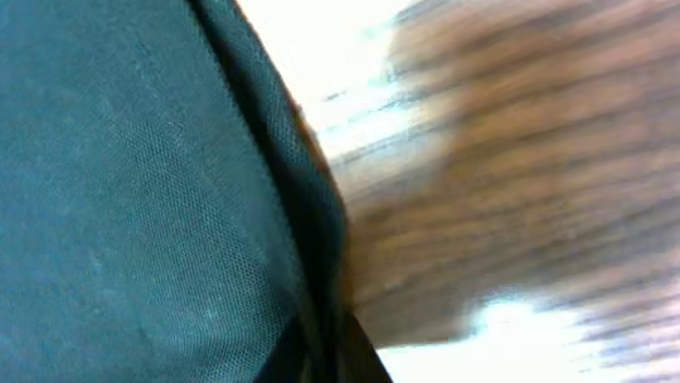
(1) How far away does the clothes at (88, 188) sit from the point where this was shot (centimetres)?
Solution: 9.7
(2) What is the depth value of the spot at (234, 231) (centimetres)?
Solution: 9.2
(3) Estimate depth: the spot at (237, 277). Measure in centimetres.
Solution: 9.4
(4) Can you estimate how far the spot at (149, 251) is from the clothes at (88, 188) (centimetres)?
Solution: 2.1
(5) Along the viewing direction, how far away is the spot at (54, 57) (centimetres)?
Solution: 8.8
(6) Say the depth of the spot at (149, 251). Measure in centimetres.
Solution: 9.8
(7) Given 6 centimetres, is the spot at (150, 237) nearer the camera than that?
Solution: No
